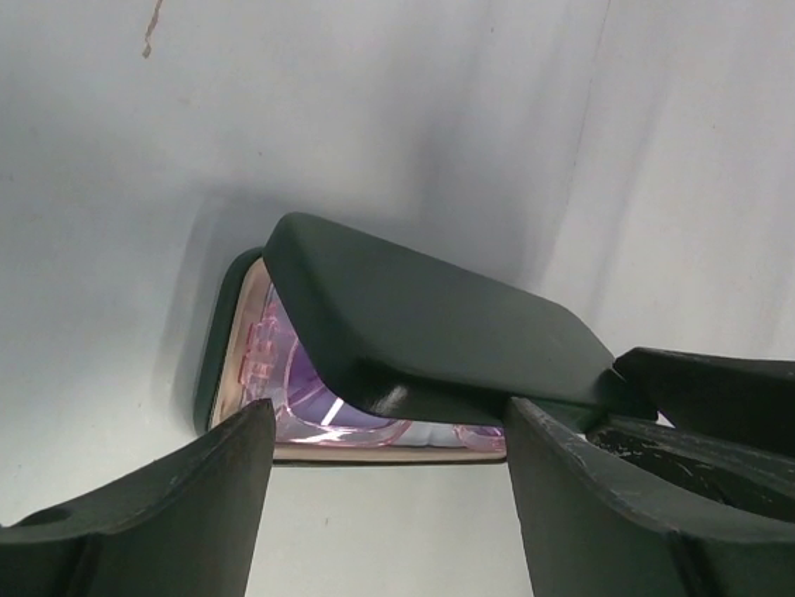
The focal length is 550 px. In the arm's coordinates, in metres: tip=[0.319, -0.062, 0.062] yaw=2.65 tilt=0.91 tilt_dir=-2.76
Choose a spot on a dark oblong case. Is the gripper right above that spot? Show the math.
Dark oblong case: at (213, 373)
Where the gripper would land: (386, 399)
Gap right in the image ≈ -0.026 m
Gap up in the image ≈ 0.001 m
Image right, in the arm's axes = (cos(yaw), sin(yaw)) = (cos(2.65), sin(2.65)) = (-0.882, 0.472)
Image up, in the arm's axes = (-sin(yaw), cos(yaw)) = (-0.472, -0.882)
Move = gap right × image right + gap up × image up = -0.026 × (-0.882, 0.472) + 0.001 × (-0.472, -0.882) = (0.022, -0.013) m
New position = tip + move = (0.319, -0.062) + (0.022, -0.013) = (0.341, -0.075) m
Distance to move = √(0.022² + (-0.013)²) = 0.026 m
Lined up (within 0.02 m)? 0.026 ≥ 0.02, so no
